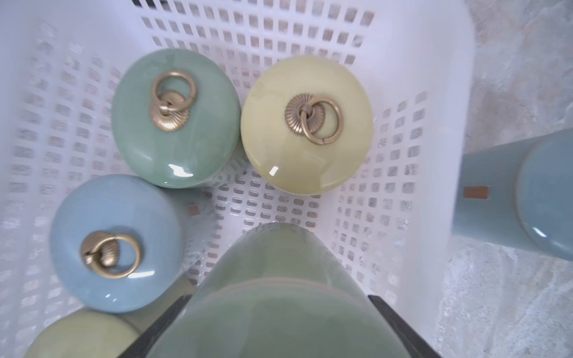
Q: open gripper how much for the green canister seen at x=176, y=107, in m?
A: 0.076 metres.
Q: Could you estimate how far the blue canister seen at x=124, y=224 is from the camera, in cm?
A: 11.9 centimetres.
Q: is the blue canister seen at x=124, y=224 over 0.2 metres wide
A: No.
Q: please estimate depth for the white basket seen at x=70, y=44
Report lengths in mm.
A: 134 millimetres.
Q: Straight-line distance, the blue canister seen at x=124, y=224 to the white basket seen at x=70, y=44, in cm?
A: 12.0 centimetres.
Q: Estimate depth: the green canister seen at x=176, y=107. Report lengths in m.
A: 0.116 metres.
